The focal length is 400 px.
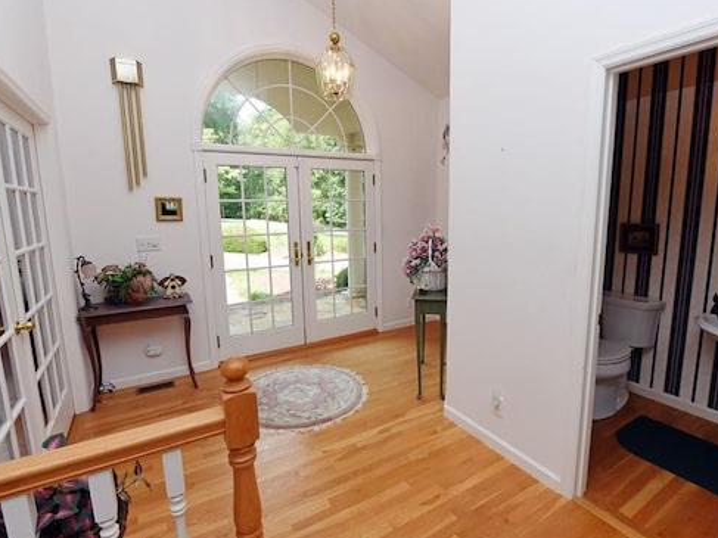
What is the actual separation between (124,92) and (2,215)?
1.55 m

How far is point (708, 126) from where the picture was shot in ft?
7.78

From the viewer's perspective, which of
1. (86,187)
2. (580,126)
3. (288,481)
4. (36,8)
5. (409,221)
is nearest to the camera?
(580,126)

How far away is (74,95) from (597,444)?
4.12m

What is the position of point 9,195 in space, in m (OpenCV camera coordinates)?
(-1.71, -0.37, 2.09)

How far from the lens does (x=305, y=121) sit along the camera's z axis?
12.6ft

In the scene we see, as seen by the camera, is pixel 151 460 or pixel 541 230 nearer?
pixel 541 230

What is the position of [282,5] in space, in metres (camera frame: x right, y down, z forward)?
(-0.66, -2.31, 3.52)

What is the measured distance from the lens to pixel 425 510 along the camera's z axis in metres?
1.90

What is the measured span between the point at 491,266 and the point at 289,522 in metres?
1.61

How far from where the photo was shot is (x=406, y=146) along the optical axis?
169 inches

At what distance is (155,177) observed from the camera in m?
3.22

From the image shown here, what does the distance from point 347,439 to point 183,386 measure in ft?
5.15

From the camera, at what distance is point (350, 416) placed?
2753 mm

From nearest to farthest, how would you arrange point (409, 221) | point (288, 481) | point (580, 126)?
point (580, 126) < point (288, 481) < point (409, 221)

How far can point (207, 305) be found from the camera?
355cm

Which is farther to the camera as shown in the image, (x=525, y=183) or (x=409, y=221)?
(x=409, y=221)

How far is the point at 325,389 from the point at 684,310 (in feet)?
8.59

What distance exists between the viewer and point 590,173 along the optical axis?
1.65 meters

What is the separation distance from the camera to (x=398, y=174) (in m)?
4.29

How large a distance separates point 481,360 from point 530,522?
2.72 feet

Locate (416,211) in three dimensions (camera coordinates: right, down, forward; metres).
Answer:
(0.66, -0.65, 4.49)
